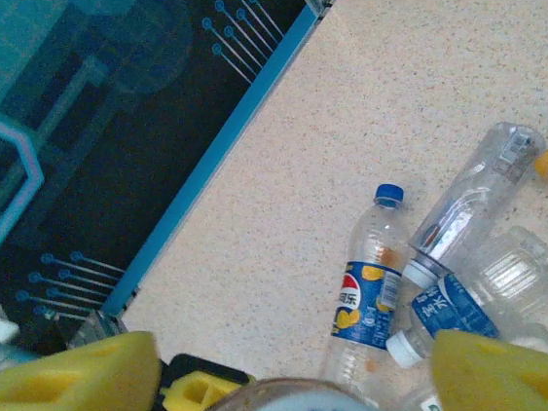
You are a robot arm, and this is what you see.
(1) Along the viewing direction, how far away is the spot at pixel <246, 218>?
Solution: 58.1 cm.
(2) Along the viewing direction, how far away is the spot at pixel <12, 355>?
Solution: 12.7 cm.
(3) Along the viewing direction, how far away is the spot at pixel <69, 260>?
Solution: 65.1 cm.
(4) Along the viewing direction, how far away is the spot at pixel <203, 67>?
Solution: 65.8 cm.
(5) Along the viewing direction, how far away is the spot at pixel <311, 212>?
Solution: 51.4 cm.
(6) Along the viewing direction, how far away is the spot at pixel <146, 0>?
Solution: 56.3 cm.
